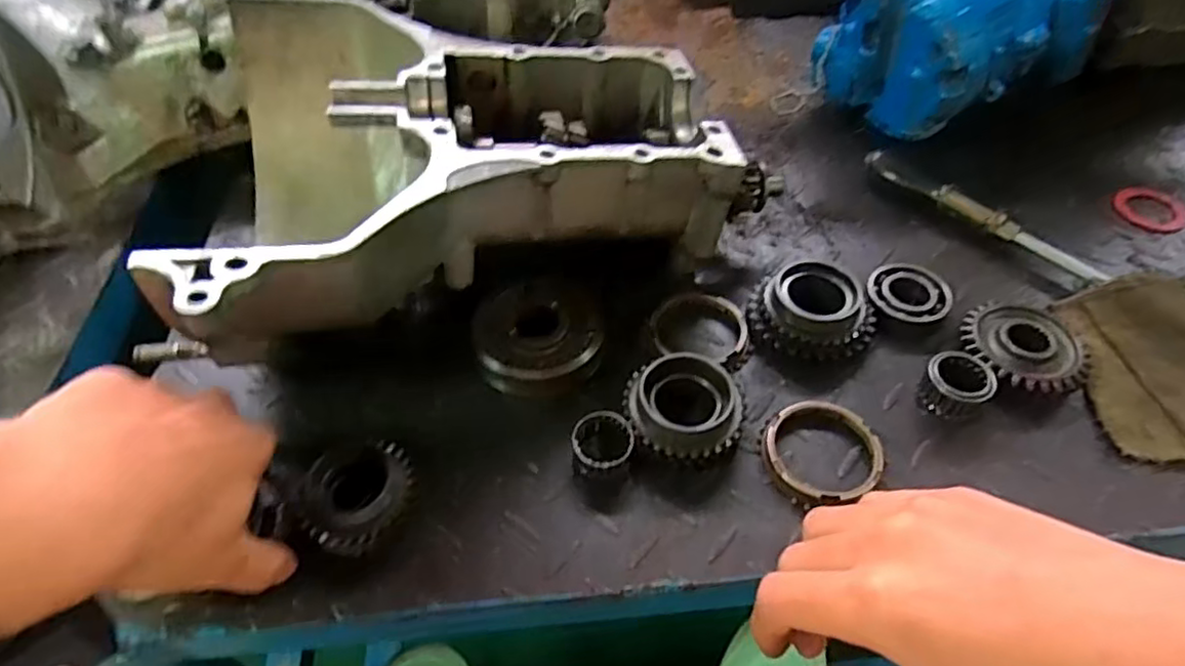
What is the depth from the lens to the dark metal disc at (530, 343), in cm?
41.0
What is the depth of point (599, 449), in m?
0.348
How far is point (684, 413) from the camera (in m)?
0.350
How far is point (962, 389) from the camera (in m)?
0.368
